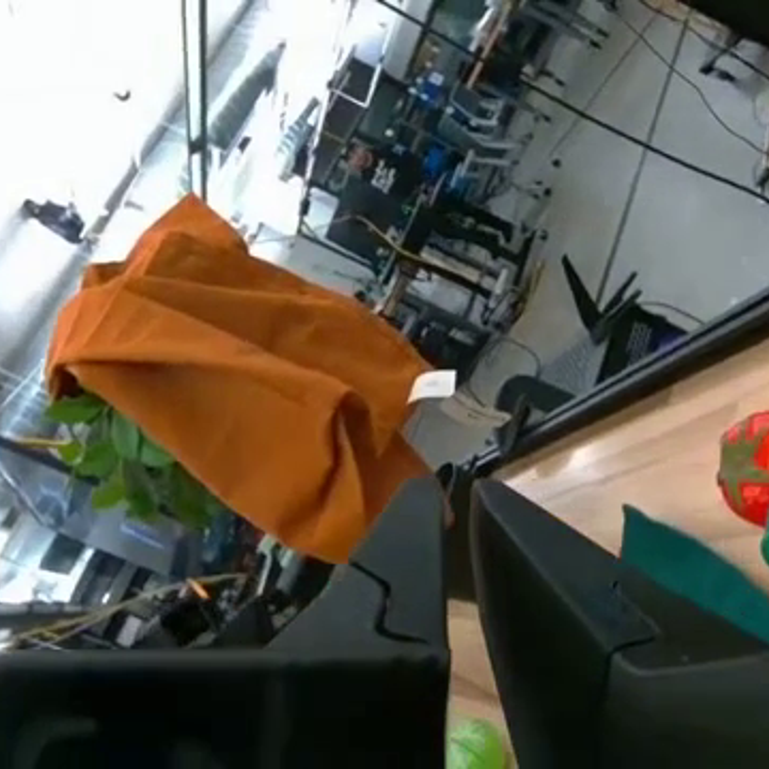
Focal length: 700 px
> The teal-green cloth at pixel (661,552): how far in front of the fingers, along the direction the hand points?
Around 25.7 cm.
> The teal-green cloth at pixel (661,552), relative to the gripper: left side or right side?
Right.
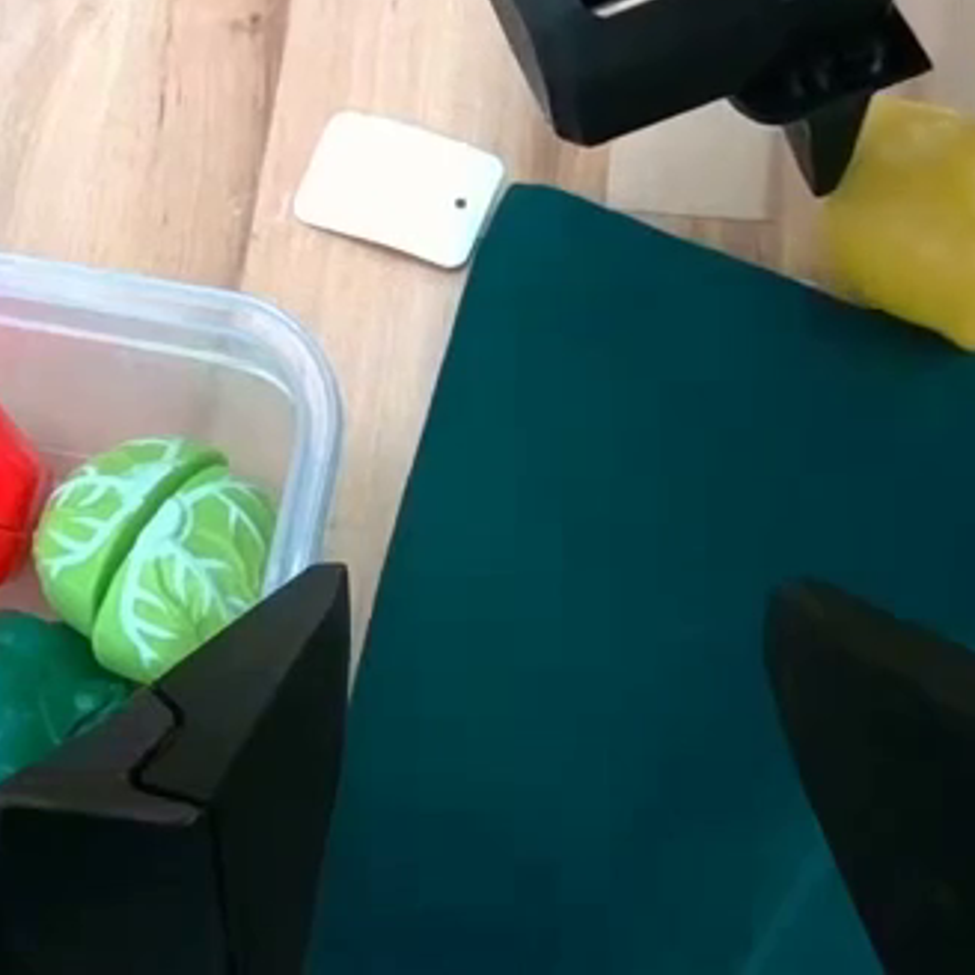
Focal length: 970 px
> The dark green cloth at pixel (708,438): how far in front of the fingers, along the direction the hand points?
Around 12.6 cm.
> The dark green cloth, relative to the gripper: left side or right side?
Right.
